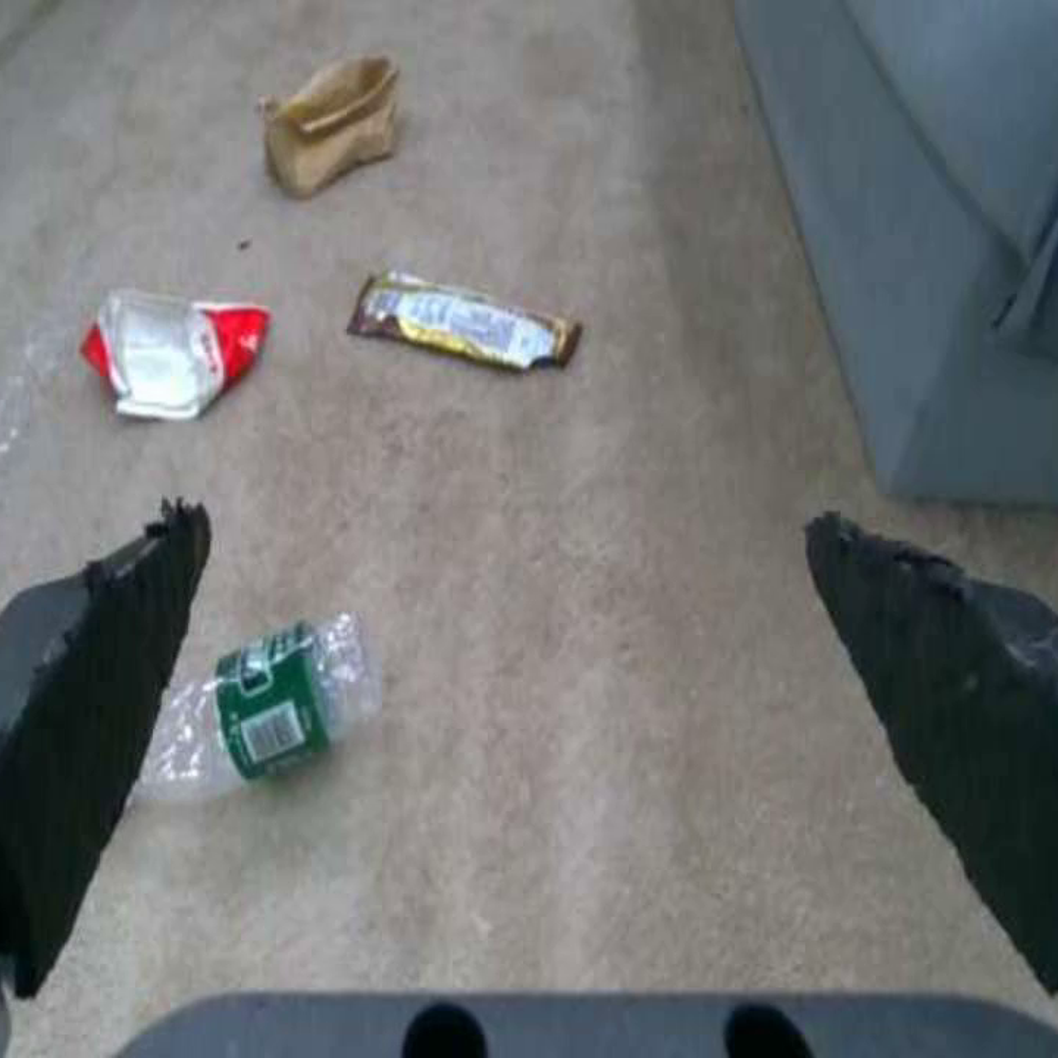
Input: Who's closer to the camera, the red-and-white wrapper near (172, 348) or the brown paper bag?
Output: The red-and-white wrapper, I think.
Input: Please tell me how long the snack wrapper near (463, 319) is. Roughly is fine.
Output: Somewhere around 0.21 m.
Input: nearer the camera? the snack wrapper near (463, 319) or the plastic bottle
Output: Closer: the plastic bottle
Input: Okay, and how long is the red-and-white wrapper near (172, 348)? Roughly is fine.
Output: I'd put the red-and-white wrapper near (172, 348) at 0.15 m.
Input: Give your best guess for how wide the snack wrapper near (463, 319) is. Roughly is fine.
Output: Just about 0.06 m.
